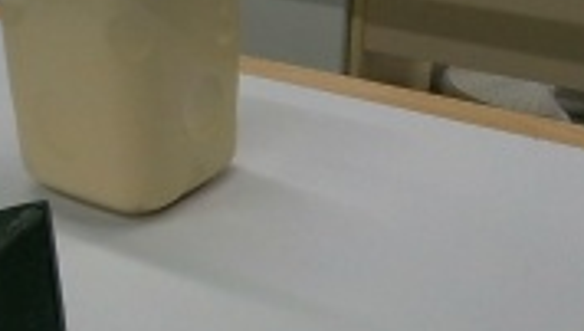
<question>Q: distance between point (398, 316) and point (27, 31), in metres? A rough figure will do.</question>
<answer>About 0.19m apart.</answer>
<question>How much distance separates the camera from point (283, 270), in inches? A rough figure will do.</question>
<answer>Close to 11in.</answer>
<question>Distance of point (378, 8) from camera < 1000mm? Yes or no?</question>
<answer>no</answer>
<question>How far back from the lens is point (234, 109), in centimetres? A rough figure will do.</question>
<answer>Looks like 34cm.</answer>
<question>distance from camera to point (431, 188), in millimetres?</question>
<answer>354mm or so.</answer>
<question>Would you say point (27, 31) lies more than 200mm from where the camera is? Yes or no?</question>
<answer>yes</answer>
